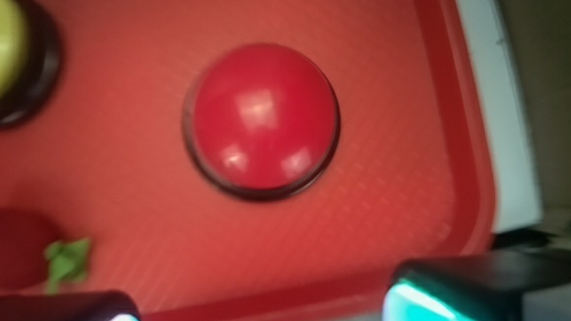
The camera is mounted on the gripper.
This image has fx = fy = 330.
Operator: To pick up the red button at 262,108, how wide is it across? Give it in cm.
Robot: 7.6 centimetres
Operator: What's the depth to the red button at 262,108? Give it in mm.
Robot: 152 millimetres
